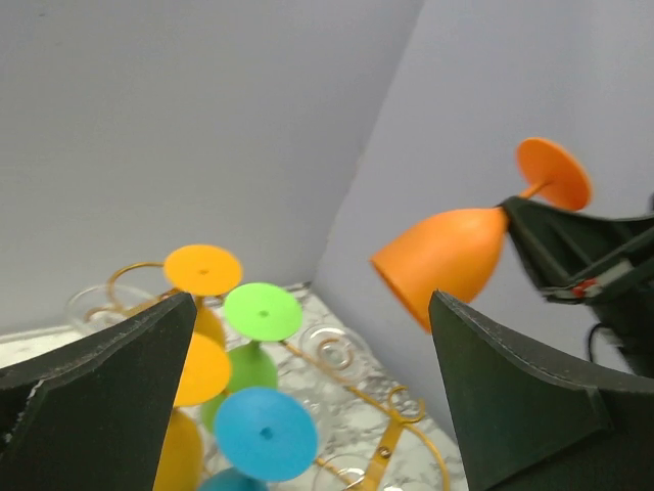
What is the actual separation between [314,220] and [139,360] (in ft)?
2.864

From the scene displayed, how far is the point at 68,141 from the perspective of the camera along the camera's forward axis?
1.765 feet

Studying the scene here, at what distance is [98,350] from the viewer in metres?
0.091

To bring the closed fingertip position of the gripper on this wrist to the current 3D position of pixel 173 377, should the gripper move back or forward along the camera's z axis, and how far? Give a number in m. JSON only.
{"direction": "back", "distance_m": 0.021}

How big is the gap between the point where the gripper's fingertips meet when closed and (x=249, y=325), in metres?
0.227

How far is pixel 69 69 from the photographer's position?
488mm

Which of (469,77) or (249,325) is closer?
(249,325)

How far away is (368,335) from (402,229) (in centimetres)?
27.7

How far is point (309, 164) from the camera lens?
85.0 centimetres

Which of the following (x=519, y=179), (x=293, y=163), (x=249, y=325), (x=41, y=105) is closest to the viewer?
(x=249, y=325)

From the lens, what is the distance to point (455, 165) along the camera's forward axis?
0.770 metres

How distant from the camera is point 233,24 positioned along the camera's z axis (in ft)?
1.905

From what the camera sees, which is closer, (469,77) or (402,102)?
(469,77)

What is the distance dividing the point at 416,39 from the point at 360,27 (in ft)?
0.447

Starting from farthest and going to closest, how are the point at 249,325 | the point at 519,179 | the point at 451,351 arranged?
1. the point at 519,179
2. the point at 249,325
3. the point at 451,351

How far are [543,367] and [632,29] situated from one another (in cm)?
67.8

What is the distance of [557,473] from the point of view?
70mm

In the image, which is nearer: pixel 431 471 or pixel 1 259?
pixel 1 259

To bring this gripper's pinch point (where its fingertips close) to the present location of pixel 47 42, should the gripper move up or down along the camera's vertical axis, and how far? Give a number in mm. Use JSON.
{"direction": "up", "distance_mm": 260}

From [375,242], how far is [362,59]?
394 millimetres

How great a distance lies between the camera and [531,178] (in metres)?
0.342

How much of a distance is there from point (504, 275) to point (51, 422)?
2.502 feet

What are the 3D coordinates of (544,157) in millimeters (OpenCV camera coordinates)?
(173, -76, 322)

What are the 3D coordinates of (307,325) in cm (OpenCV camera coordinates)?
(-5.5, 17.6, 93.7)

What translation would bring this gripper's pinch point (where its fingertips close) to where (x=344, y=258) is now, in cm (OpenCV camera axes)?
(4.4, 0.1, 87.4)

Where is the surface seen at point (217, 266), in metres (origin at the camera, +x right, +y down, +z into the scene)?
(-0.116, 0.016, 0.412)

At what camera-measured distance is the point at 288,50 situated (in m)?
0.662
